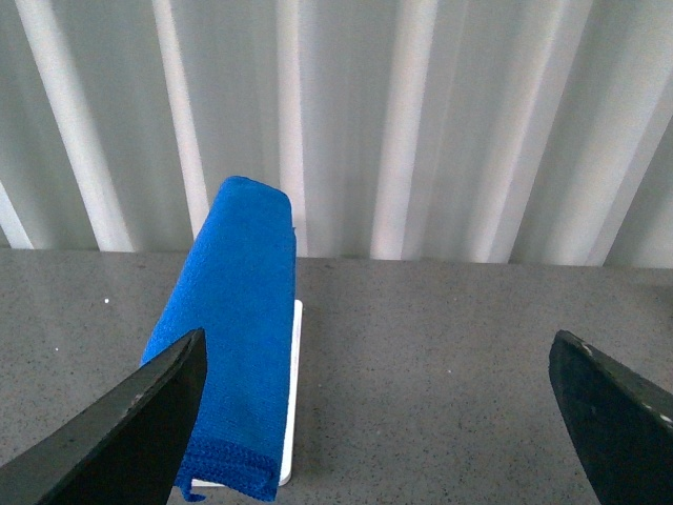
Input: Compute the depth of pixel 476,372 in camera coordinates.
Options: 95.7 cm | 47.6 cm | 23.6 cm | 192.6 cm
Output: 47.6 cm
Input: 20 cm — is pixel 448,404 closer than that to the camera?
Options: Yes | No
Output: No
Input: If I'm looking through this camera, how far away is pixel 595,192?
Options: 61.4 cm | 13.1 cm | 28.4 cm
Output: 61.4 cm
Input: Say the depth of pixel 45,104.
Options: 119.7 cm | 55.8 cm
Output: 55.8 cm
